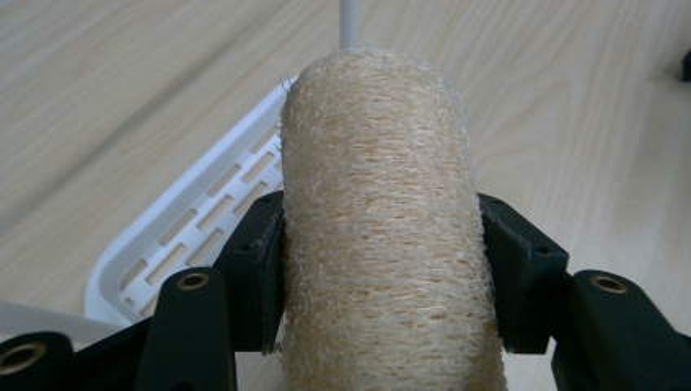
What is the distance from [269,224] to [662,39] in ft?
1.014

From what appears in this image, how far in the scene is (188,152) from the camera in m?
0.193

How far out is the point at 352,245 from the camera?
0.058m

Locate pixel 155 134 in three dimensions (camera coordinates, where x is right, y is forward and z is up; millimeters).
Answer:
(-107, 197, 34)

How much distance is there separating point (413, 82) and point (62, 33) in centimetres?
27.1

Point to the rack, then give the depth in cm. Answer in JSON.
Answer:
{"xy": [193, 237], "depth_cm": 16.9}

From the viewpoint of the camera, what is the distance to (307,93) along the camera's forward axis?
68 millimetres

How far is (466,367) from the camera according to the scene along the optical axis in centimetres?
5.7

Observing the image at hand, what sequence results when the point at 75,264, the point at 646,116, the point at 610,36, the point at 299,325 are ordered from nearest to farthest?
1. the point at 299,325
2. the point at 75,264
3. the point at 646,116
4. the point at 610,36

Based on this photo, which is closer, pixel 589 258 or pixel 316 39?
pixel 589 258

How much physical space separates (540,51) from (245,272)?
0.252 metres

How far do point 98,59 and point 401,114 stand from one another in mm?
241

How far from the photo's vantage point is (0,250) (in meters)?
0.165

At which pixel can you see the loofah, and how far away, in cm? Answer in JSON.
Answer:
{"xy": [378, 227], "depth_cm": 5.8}

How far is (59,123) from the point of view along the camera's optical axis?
0.654ft

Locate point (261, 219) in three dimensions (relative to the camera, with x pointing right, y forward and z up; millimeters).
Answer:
(-19, 80, -5)

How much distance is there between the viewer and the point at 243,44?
9.07 inches

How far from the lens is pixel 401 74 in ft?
0.215
